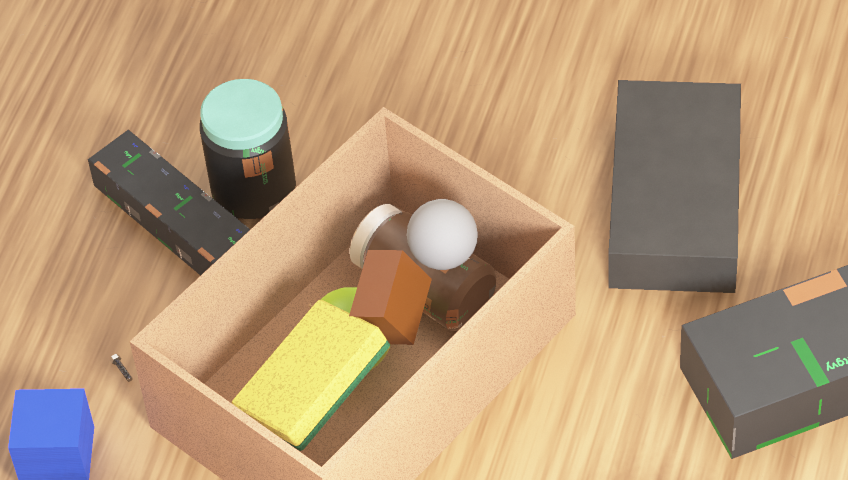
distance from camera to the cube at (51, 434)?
about 2.13 m

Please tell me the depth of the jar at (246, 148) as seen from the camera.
about 2.24 m

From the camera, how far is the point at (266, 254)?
about 2.19 m

